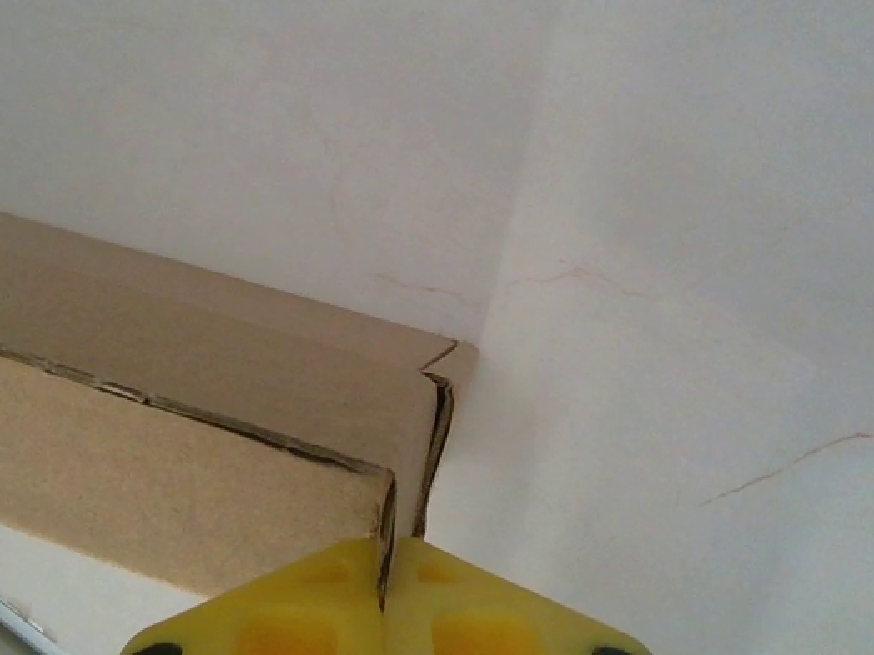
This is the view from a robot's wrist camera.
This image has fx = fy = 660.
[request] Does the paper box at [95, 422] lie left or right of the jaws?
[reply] It's left for the paper box at [95, 422].
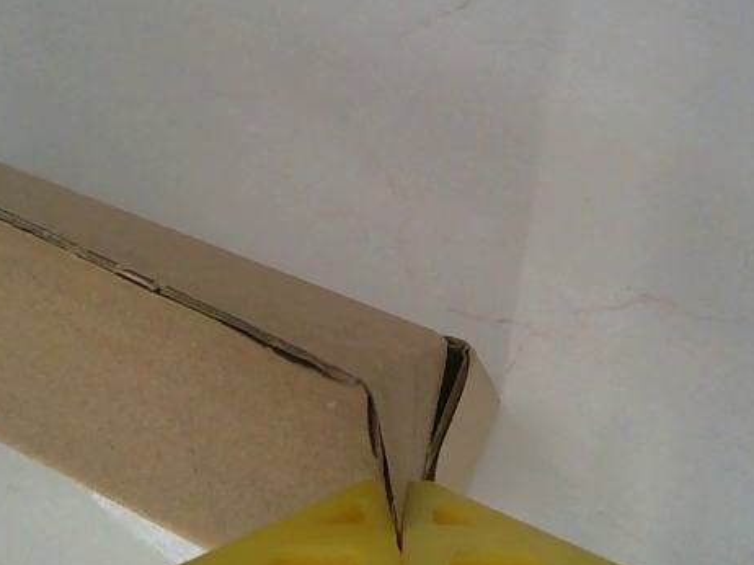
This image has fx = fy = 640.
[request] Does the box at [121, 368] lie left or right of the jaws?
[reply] It's left for the box at [121, 368].
